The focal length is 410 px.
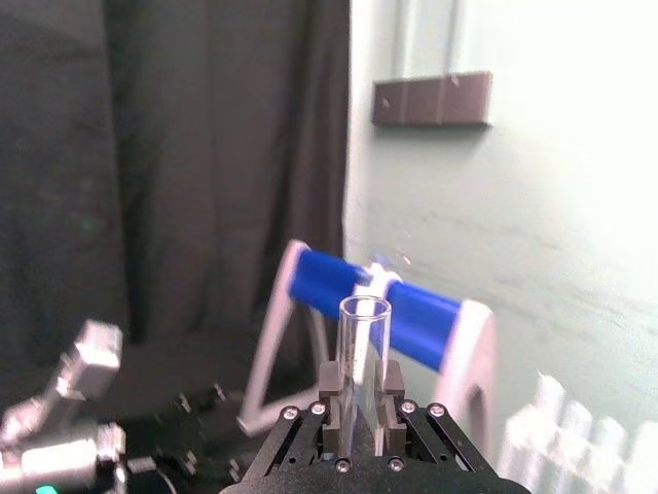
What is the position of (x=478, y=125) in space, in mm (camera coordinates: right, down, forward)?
(265, -216, 710)

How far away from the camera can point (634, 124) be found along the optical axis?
57.0 cm

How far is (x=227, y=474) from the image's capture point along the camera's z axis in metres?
0.392

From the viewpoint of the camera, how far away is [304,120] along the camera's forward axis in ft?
2.793

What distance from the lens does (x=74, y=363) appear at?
0.294 metres

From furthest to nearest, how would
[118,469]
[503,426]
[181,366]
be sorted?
[503,426], [181,366], [118,469]

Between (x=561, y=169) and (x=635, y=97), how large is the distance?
0.431ft

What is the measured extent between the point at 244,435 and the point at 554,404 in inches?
16.38

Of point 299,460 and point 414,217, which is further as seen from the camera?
point 414,217

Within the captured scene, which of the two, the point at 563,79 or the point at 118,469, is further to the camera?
the point at 563,79

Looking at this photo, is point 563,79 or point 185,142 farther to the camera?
point 185,142

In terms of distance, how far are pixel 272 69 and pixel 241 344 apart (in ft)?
1.815

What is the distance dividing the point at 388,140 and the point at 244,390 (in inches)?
22.88

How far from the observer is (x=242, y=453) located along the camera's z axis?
1.777ft

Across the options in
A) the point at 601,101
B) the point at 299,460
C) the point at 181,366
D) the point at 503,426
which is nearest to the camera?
the point at 299,460

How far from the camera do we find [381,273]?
0.429 m

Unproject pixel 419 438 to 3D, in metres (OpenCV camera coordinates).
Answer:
(0.028, 0.058, 0.121)

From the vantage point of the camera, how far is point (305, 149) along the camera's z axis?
0.869 meters

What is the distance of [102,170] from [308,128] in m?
0.405

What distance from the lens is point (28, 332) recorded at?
0.675m

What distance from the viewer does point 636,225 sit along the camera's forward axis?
58.6 cm

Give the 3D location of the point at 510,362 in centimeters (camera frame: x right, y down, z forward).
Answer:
(34.8, 22.0, 76.9)

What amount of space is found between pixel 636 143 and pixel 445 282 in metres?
0.397
